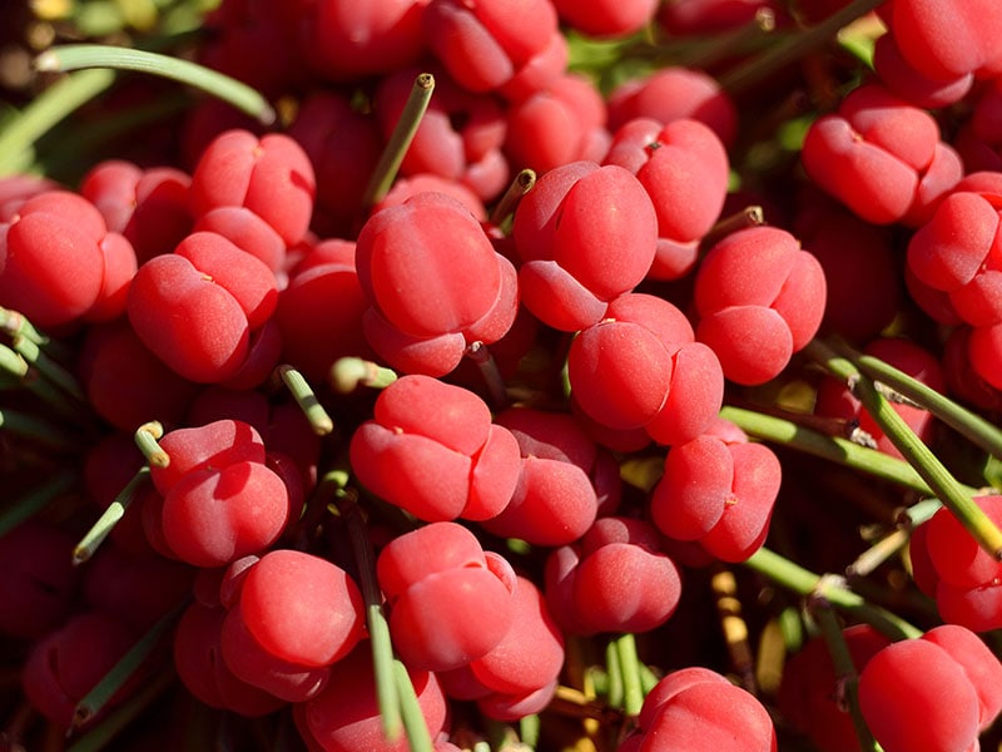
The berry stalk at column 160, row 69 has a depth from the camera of 7.8cm.
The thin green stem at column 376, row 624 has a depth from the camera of 6.6cm.
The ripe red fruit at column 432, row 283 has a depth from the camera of 6.7cm.
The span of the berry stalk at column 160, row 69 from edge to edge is 0.1cm.
